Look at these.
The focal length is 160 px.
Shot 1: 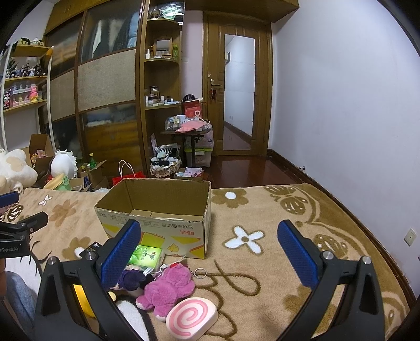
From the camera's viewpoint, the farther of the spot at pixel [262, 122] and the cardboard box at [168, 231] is the spot at pixel [262, 122].
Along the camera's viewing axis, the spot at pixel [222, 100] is 1.84 m out.
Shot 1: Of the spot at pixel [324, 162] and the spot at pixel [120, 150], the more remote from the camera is the spot at pixel [120, 150].
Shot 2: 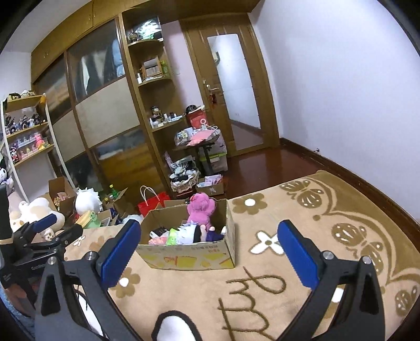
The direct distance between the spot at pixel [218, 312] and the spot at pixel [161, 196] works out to 0.95 m.
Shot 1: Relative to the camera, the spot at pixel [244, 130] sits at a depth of 2.10 m.
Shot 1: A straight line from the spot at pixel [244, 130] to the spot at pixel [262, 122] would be 0.28 m long.
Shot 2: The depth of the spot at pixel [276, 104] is 1.93 m.
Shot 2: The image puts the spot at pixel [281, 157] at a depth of 1.83 m.
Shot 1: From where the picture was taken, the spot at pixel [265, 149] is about 2.22 m away.
